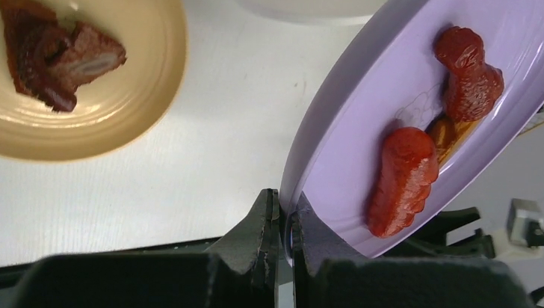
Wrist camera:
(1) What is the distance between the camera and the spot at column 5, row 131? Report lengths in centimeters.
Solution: 26.5 cm.
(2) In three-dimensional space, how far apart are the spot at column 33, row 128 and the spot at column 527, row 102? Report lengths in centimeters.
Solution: 37.0 cm.
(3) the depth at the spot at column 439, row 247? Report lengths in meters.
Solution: 0.348 m.
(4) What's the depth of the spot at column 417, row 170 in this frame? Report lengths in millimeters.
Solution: 157 mm.
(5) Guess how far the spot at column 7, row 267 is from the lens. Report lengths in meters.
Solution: 0.328 m.
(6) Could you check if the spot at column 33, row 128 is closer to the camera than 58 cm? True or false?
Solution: True.
